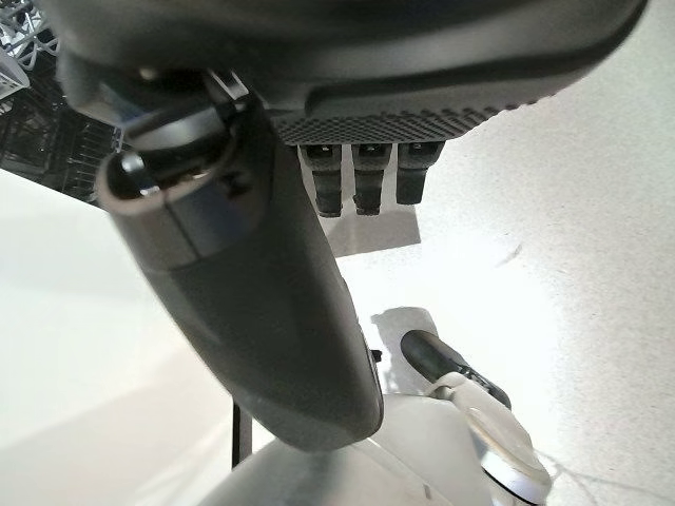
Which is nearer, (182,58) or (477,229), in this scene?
(182,58)

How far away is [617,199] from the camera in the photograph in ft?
1.861

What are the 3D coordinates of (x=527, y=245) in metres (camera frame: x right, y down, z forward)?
(0.359, -0.032, 0.588)

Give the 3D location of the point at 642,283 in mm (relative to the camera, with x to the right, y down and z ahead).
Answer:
(528, 36, 535)

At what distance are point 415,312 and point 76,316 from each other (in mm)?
521

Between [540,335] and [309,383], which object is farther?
[540,335]

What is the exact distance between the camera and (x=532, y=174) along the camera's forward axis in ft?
2.024

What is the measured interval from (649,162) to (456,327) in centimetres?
46.1

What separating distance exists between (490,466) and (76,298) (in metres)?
0.448

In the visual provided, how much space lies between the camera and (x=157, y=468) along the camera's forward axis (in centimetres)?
41.5

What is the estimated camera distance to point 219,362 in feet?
0.213

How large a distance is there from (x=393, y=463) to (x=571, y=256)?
59.3cm

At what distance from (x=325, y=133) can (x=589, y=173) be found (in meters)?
0.706

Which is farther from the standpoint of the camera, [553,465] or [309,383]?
[553,465]

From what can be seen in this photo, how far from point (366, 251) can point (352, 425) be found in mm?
591

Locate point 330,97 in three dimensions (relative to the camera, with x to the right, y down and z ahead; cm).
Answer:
(-0.1, -3.2, 6.1)

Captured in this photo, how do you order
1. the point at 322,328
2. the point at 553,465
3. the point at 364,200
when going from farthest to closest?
the point at 553,465, the point at 364,200, the point at 322,328

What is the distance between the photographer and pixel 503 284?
0.585m

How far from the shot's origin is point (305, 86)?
5.8 centimetres

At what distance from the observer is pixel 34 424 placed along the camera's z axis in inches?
11.79

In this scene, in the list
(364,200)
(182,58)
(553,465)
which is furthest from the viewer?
(553,465)

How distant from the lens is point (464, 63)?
5.3 cm

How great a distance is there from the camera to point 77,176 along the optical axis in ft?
1.373
